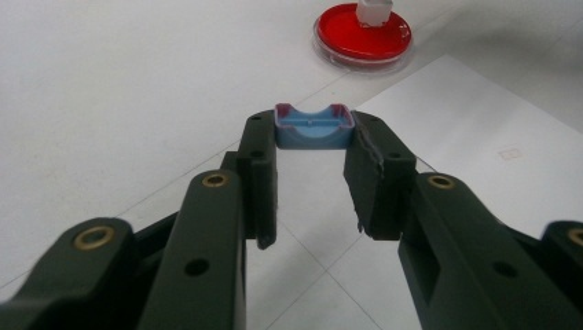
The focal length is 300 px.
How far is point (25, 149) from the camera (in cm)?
17.2
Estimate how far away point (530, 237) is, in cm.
7.1
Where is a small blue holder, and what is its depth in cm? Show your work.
Pixel: (329, 134)
Endpoints: (275, 126), (354, 126)
Apparent size = 354 - 275 = 79 px
Physical size ~ 2.8 cm
Depth = focal length * physical size / apparent size = 300 * 2.8 / 79 = 10.6 cm
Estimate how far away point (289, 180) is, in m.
0.169
